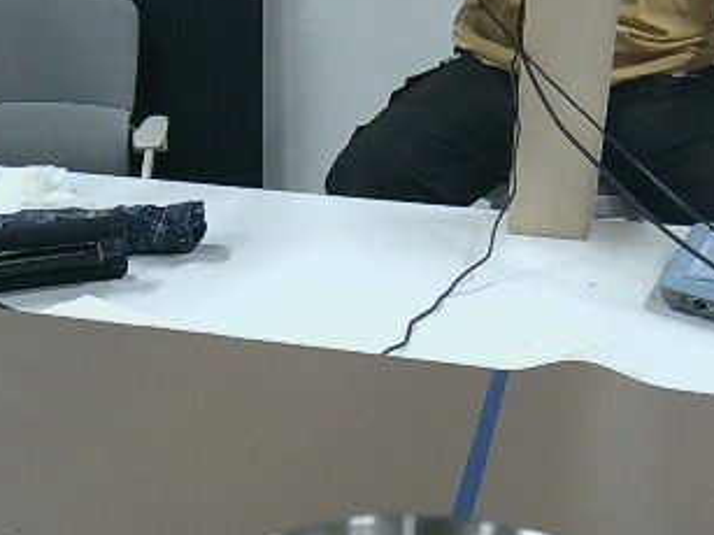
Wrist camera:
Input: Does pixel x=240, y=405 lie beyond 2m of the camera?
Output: No.
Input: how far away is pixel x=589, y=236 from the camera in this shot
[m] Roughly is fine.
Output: ~1.3m.
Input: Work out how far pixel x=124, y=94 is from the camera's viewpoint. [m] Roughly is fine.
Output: ~2.4m.
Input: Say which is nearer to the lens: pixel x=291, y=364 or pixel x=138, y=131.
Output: Pixel x=291, y=364.
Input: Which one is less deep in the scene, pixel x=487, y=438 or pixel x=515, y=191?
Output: Pixel x=487, y=438.
